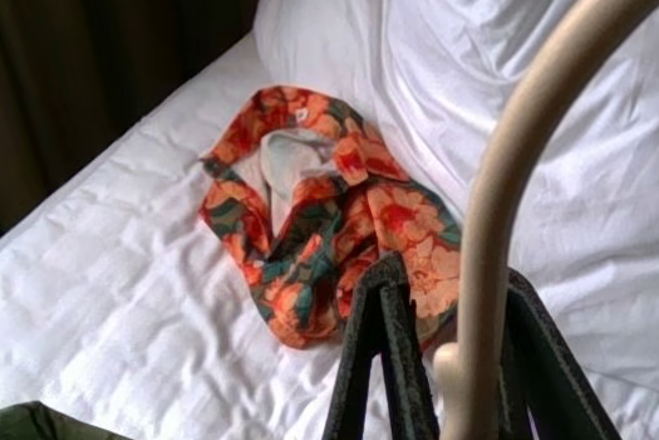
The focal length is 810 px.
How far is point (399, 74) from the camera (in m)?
0.96
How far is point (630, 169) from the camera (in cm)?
79.3
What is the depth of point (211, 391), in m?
0.85
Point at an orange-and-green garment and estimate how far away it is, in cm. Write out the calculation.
Location: (328, 209)
Opposite edges: (246, 283), (412, 179)
Apparent size = sqrt((412 - 246)^2 + (283 - 179)^2) = 196 px
Actual size ≈ 22.9 cm
Depth = focal length * actual size / apparent size = 810 * 22.9 / 196 = 94.6 cm
